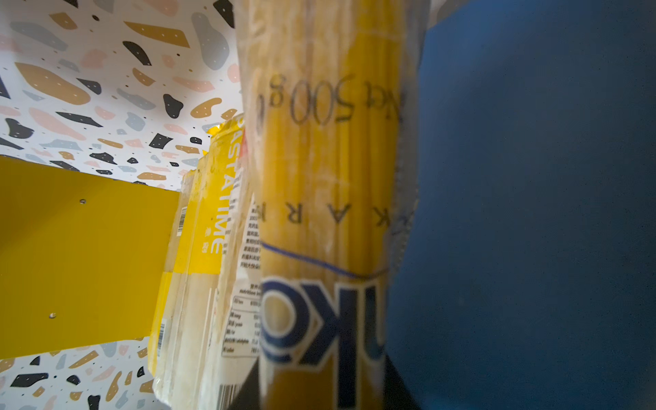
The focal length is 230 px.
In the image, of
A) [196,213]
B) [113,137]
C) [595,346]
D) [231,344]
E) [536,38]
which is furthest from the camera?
[113,137]

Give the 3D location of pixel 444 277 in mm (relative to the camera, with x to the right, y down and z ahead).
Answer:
(51, 29, 96)

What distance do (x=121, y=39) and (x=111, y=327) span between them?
327 mm

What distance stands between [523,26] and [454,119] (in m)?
0.038

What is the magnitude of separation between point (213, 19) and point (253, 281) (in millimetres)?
257

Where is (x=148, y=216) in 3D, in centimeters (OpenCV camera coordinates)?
(-25.9, 1.8, 34.3)

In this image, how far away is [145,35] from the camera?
0.252m

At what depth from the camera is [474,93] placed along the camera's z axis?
0.100 metres

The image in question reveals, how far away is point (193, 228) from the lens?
0.266m

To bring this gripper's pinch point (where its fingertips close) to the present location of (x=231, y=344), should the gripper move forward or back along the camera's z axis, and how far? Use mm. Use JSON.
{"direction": "forward", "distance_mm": 34}

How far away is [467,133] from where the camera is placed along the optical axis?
9.9 centimetres

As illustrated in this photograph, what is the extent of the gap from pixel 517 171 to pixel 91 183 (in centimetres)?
44.0

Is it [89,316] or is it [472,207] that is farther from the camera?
[89,316]

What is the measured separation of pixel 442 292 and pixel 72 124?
1.797 feet

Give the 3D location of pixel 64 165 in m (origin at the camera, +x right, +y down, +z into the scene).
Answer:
(-0.524, -0.072, 0.465)

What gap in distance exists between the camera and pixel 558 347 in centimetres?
7.0

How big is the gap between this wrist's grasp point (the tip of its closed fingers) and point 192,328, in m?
0.150

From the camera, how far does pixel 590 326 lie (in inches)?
2.62

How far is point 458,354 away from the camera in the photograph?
0.088m

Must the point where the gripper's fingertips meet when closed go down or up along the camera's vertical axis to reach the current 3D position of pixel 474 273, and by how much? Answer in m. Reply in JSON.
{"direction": "up", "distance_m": 0.025}

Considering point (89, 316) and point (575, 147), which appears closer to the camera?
point (575, 147)

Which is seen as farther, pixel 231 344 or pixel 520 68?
pixel 231 344

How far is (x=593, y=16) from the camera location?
77mm

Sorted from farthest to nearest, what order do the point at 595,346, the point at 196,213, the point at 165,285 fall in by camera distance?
1. the point at 165,285
2. the point at 196,213
3. the point at 595,346

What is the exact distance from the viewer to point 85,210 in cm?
29.9

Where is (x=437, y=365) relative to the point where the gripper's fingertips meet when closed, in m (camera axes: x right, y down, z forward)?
(0.047, 0.011, -0.002)
